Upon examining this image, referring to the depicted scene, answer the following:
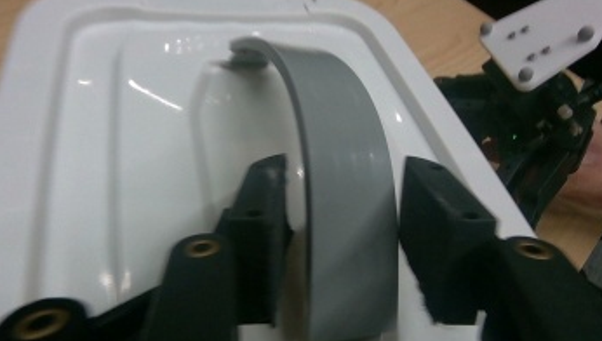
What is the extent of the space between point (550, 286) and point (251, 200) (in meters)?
0.059

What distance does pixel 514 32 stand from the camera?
20.4cm

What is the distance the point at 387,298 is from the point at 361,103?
5.3cm

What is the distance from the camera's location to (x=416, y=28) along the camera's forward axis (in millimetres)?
459

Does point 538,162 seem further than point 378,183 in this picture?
Yes

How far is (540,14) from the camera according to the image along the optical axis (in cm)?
19.9

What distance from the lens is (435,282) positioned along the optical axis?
0.081m

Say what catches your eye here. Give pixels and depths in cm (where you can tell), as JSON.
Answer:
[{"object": "white lid", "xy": [100, 141]}, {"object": "grey handle", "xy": [345, 220], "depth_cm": 8.9}]

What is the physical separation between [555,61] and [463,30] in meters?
0.326

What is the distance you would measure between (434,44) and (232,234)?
0.438 meters

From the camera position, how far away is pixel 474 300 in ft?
0.257

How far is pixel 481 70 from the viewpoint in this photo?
433mm

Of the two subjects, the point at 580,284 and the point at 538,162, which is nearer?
the point at 580,284

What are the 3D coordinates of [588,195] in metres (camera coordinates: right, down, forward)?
(0.195, 0.017, 0.249)

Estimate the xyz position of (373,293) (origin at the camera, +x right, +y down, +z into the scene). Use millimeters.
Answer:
(17, 30, 90)

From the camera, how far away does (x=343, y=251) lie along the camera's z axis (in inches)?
3.45

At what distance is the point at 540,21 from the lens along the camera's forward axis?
198 mm

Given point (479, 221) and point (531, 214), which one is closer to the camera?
point (479, 221)
